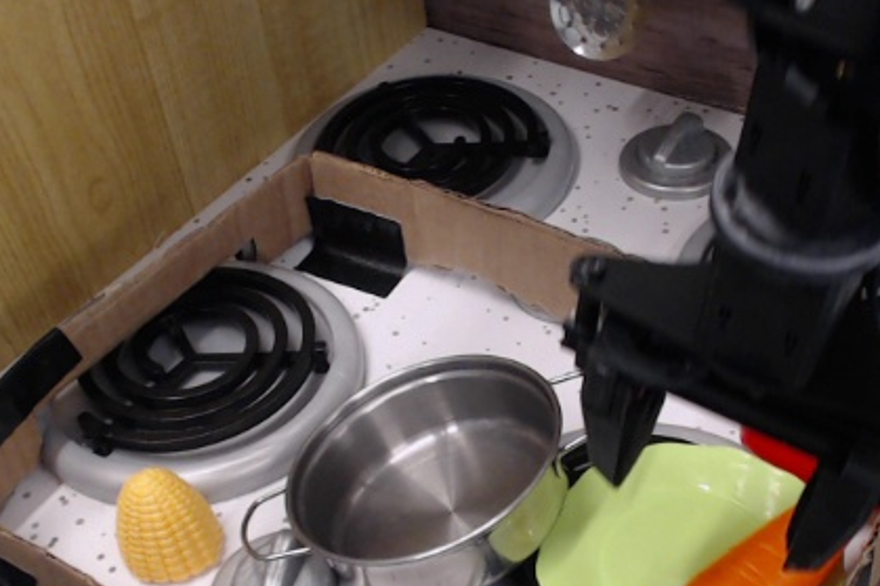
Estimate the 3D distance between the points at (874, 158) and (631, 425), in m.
0.124
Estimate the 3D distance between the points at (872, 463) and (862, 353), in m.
0.026
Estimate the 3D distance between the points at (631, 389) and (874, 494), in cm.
6.6
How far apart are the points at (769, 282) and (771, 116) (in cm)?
3.9
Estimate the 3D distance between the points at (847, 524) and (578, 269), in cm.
9.2
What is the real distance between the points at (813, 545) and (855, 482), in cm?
3.2
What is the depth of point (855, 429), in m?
0.314
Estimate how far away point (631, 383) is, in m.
0.325
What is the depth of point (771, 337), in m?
0.288
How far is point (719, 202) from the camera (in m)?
0.268
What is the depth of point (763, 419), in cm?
31.9
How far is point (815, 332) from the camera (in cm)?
28.2
